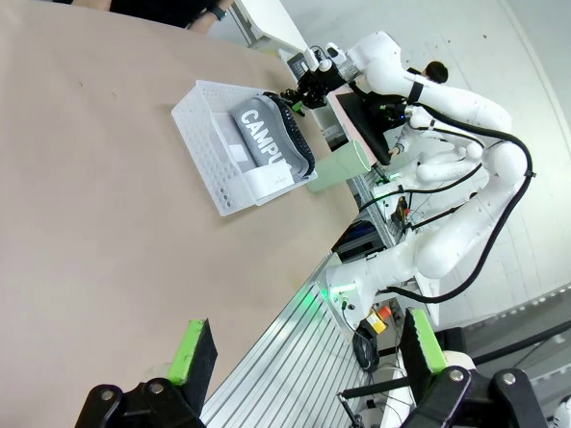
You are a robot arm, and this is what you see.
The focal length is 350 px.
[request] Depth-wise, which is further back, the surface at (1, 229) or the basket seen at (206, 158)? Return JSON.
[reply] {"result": "basket seen at (206, 158)"}
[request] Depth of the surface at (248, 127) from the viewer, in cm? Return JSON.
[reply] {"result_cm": 67.8}
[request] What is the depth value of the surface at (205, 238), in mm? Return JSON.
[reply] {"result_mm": 495}
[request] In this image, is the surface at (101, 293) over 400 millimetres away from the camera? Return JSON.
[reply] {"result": false}
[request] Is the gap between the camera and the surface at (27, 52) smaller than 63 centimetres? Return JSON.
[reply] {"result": true}
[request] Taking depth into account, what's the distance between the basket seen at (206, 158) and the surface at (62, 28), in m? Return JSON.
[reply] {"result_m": 0.307}
